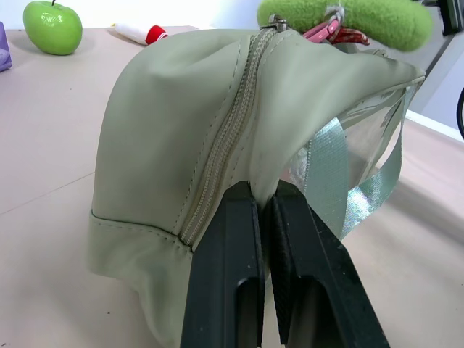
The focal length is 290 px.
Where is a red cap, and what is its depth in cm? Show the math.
Pixel: (154, 33)
Edges: (146, 37), (163, 29)
Span in the image = √((163 - 146)² + (37 - 29)²) = 19 px
Actual span ≈ 3.9 cm
Distance = focal length × actual span / span in the image = 290 × 3.9 / 19 = 59.5 cm
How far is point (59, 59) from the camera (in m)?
0.425
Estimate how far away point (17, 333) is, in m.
0.149
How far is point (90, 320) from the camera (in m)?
0.162
